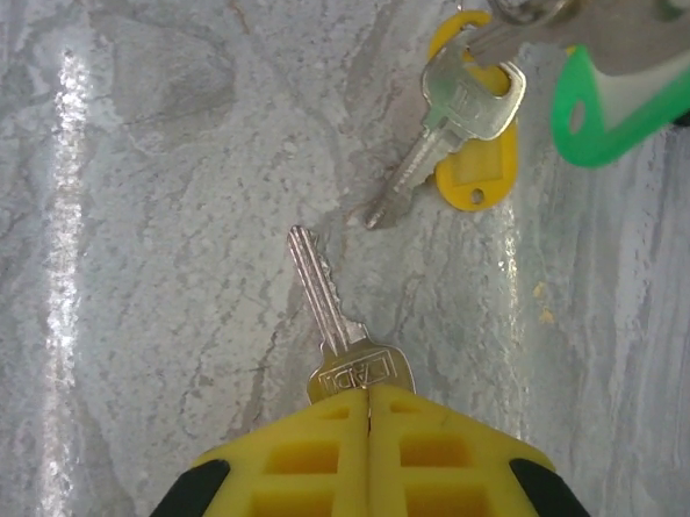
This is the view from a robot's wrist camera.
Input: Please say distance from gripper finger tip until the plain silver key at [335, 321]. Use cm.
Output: 2.4
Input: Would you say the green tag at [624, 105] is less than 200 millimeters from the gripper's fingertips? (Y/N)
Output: Y.
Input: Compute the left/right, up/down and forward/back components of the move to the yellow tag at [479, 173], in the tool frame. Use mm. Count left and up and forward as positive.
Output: (-29, 37, 44)
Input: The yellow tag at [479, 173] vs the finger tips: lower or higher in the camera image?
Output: Higher.
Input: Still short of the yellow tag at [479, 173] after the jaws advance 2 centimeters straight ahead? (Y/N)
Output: Y.
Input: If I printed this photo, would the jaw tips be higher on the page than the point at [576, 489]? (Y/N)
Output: Y.
